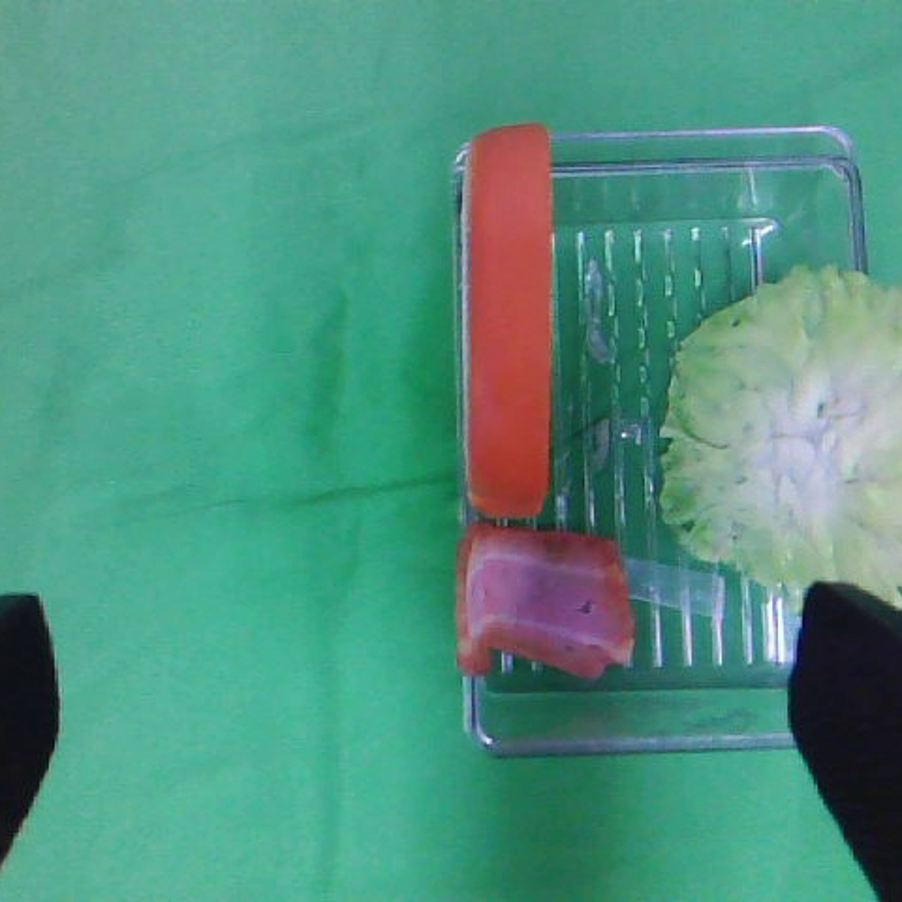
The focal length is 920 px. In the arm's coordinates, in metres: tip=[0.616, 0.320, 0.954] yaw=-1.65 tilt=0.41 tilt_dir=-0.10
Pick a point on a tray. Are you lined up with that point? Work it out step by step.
Tray: pixel (671, 220)
Going straight down, the gripper lands at: (404, 521)
Offset right in the picture ≈ 0.099 m
Offset up in the picture ≈ 0.114 m
Picture right, in the arm's axes = (cos(yaw), sin(yaw)) = (cos(-1.65), sin(-1.65)) = (-0.079, -0.997)
Picture up, in the arm's axes = (-sin(yaw), cos(yaw)) = (0.997, -0.079)
Move = offset right × picture right + offset up × picture up = 0.099 × (-0.079, -0.997) + 0.114 × (0.997, -0.079) = (0.106, -0.108) m
Target = tip + move = (0.616, 0.320) + (0.106, -0.108) = (0.722, 0.212) m
Length of the move = √(0.106² + (-0.108)²) = 0.151 m
Lined up (within 0.02 m)? 0.151 ≥ 0.02, so no
